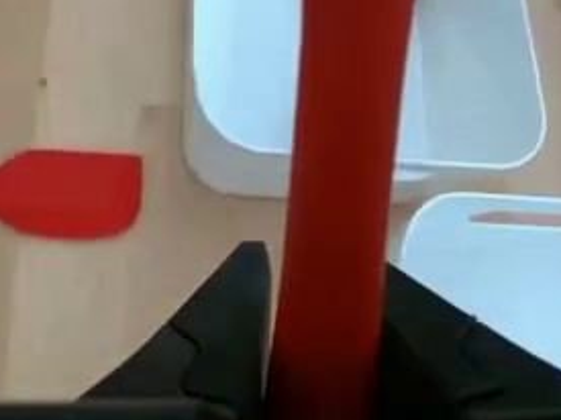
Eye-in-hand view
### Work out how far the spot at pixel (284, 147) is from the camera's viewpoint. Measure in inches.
Approximately 12.6 inches.

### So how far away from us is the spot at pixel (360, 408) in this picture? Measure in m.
Approximately 0.075 metres.

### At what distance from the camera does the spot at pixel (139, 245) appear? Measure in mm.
Approximately 288 millimetres.

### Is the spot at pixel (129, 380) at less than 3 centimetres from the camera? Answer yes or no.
No.

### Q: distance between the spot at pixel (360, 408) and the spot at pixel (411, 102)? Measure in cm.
Approximately 28.2 centimetres.

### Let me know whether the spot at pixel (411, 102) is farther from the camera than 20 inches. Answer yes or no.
No.

